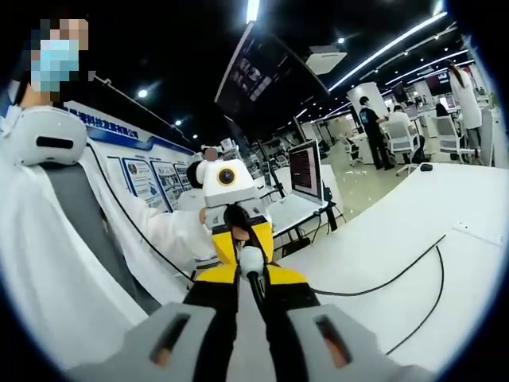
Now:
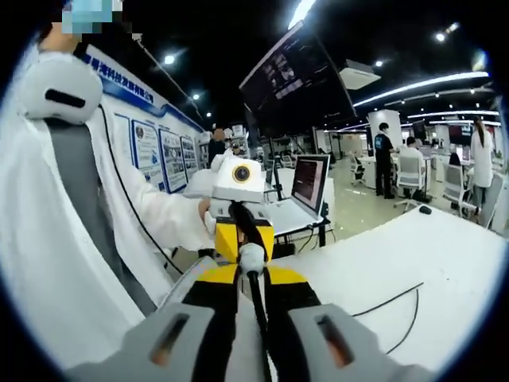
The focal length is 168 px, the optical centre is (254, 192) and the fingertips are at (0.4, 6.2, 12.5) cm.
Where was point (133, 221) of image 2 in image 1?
[143, 245]
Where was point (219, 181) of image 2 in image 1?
[207, 190]
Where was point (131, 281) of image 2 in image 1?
[147, 299]
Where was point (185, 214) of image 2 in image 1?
[189, 227]
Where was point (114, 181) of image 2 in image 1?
[116, 209]
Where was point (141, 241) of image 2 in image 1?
[155, 263]
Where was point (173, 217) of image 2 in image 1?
[180, 233]
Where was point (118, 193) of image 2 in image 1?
[122, 220]
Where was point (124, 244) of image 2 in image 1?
[137, 267]
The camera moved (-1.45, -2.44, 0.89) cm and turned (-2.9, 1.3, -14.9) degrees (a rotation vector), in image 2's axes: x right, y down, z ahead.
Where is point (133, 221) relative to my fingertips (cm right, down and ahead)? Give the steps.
Match in image 1: (143, 245)
Lens distortion: too large to triangulate
Depth ≈ 24.1 cm
Right of the camera ≈ -21.8 cm
Down from the camera ≈ 5.3 cm
Offset = (right, down, depth) - fingertips = (-21.8, 5.3, 24.1) - (0.4, 6.2, 12.5) = (-22.2, -0.9, 11.6) cm
If I closed now, would that point be between the fingertips? no
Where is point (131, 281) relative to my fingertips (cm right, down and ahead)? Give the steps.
Match in image 1: (147, 299)
Lens distortion: too large to triangulate
Depth ≈ 17.6 cm
Right of the camera ≈ -18.6 cm
Down from the camera ≈ 13.5 cm
Offset = (right, down, depth) - fingertips = (-18.6, 13.5, 17.6) - (0.4, 6.2, 12.5) = (-19.0, 7.3, 5.1) cm
If I closed now, would that point be between the fingertips? no
